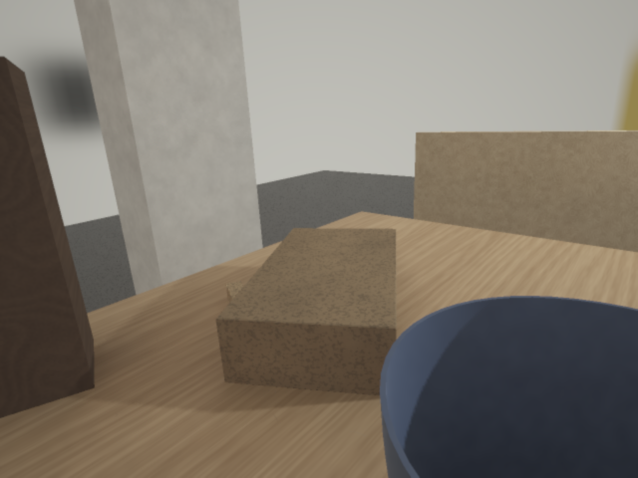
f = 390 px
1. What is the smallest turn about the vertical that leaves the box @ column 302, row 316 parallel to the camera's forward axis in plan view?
11 deg.
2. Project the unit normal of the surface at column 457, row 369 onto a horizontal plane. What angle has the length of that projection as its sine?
83 deg.
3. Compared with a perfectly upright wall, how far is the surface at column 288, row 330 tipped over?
0 deg.
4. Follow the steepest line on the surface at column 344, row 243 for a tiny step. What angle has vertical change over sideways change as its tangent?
0 deg.
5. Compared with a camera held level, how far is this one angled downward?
18 deg.
